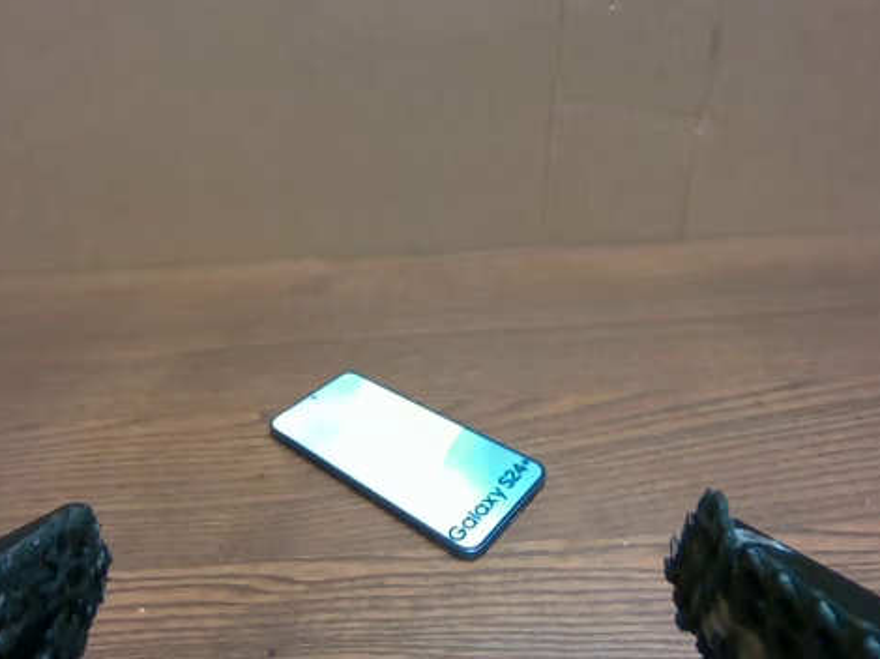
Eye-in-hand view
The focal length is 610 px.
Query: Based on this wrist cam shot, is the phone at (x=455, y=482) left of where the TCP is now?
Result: No.
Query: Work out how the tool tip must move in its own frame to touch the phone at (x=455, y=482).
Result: 3.0 centimeters to the right, 15.0 centimeters down, 18.8 centimeters forward.
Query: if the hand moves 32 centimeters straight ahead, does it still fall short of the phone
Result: No.
